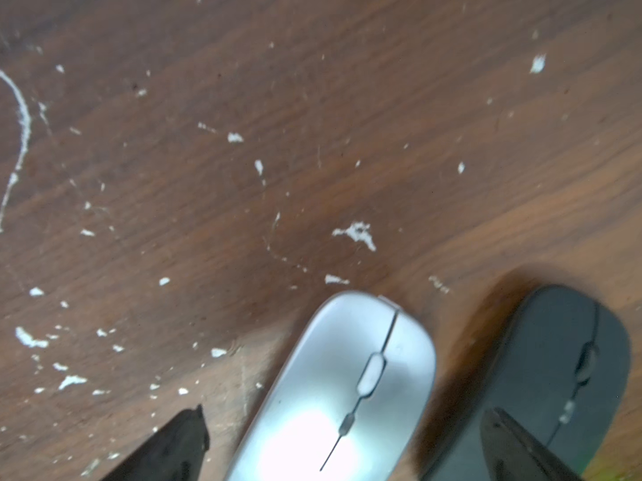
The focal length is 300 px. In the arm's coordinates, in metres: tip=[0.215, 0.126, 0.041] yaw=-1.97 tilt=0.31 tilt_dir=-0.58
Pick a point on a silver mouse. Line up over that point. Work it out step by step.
Silver mouse: at (325, 460)
Where the gripper would land: (333, 391)
Error right in the picture: about -0.004 m
Error up in the picture: about -0.028 m
Picture right, in the arm's axes = (cos(yaw), sin(yaw)) = (cos(-1.97), sin(-1.97)) = (-0.389, -0.921)
Picture up, in the arm's axes = (-sin(yaw), cos(yaw)) = (0.921, -0.389)
Move = error right * picture right + error up * picture up = -0.004 * (-0.389, -0.921) + (-0.028) * (0.921, -0.389) = (-0.024, 0.015) m
New position = tip + move = (0.215, 0.126) + (-0.024, 0.015) = (0.191, 0.141) m
Length of the move = sqrt((-0.024)^2 + 0.015^2) = 0.028 m
Already lined up (within 0.02 m)? 0.028 >= 0.02, so no
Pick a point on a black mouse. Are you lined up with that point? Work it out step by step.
Black mouse: at (556, 360)
Where the gripper would land: (333, 391)
Error right in the picture: about 0.089 m
Error up in the picture: about 0.009 m
Picture right, in the arm's axes = (cos(yaw), sin(yaw)) = (cos(-1.97), sin(-1.97)) = (-0.389, -0.921)
Picture up, in the arm's axes = (-sin(yaw), cos(yaw)) = (0.921, -0.389)
Move = error right * picture right + error up * picture up = 0.089 * (-0.389, -0.921) + 0.009 * (0.921, -0.389) = (-0.026, -0.085) m
New position = tip + move = (0.215, 0.126) + (-0.026, -0.085) = (0.189, 0.041) m
Length of the move = sqrt((-0.026)^2 + (-0.085)^2) = 0.089 m
Lined up (within 0.02 m)? 0.089 >= 0.02, so no
